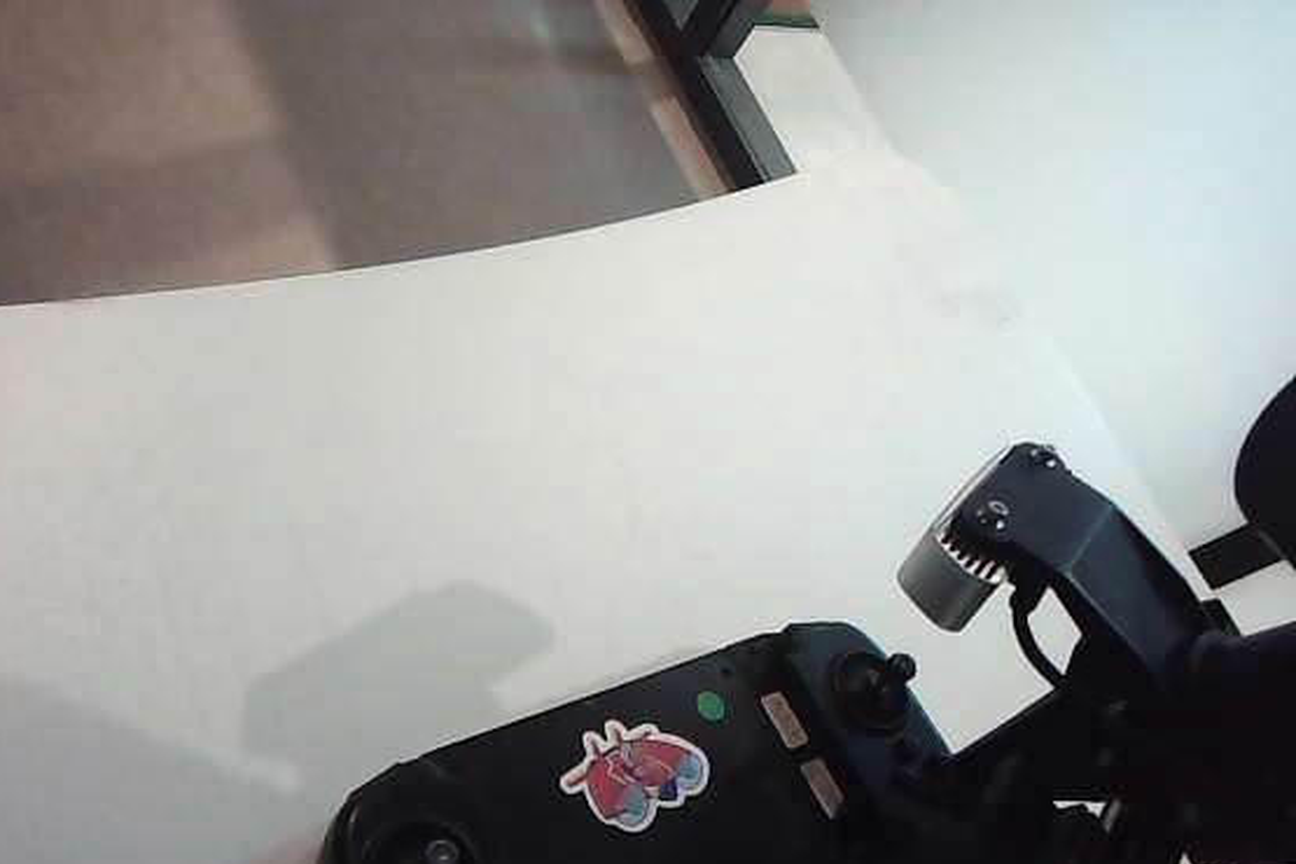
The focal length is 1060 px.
The red sticker appears at a camera distance of 33.2 centimetres.
The red sticker is roughly 3.5 centimetres across.
